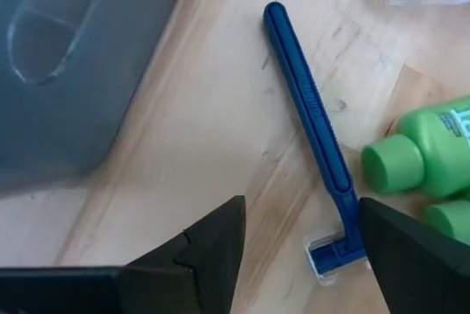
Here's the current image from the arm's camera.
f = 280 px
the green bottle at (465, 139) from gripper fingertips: 6.5 cm
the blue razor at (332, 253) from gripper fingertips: 2.4 cm
